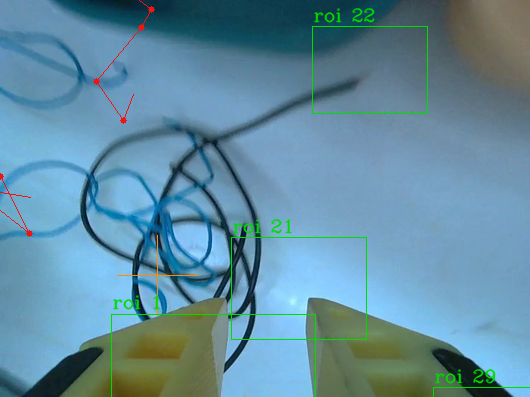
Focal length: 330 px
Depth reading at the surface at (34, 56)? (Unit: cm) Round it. around 21 cm
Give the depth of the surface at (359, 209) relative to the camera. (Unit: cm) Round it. around 18 cm
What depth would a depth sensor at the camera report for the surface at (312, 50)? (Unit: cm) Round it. around 16 cm
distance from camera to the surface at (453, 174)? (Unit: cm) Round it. around 16 cm
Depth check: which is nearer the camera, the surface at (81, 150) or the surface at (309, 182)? the surface at (309, 182)
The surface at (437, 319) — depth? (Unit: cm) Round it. around 18 cm
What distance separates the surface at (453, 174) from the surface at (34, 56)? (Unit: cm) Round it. around 26 cm
